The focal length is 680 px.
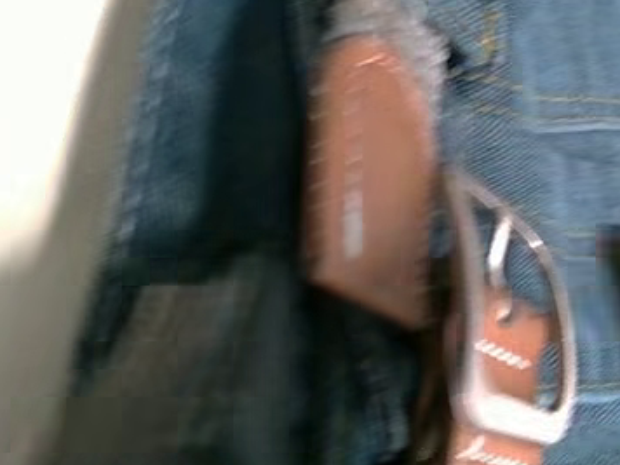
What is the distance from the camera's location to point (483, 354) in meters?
0.101

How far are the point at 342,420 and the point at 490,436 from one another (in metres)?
0.026

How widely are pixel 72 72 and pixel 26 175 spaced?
1.4 centimetres

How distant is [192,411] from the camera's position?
63 mm

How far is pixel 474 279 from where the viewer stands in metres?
0.095

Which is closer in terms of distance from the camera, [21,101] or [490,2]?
[21,101]

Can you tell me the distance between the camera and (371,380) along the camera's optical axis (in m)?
0.094

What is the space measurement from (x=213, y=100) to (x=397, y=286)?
0.124ft

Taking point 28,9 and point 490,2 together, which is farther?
point 490,2

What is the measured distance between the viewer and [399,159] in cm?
9.5

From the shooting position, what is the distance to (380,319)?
0.302 feet

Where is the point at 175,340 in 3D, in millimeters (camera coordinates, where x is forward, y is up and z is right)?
(70, -11, -13)

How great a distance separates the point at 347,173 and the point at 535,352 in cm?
4.1

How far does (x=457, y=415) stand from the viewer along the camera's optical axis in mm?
100

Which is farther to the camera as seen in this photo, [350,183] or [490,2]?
[490,2]

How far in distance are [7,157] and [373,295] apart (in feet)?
0.157

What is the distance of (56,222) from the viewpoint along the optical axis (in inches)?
3.55

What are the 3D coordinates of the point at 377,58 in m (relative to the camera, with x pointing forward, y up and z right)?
(0.096, 0.025, 0.010)

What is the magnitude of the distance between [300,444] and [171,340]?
3.1cm

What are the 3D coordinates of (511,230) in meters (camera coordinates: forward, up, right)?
(0.106, 0.000, 0.032)

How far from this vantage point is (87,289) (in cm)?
9.1
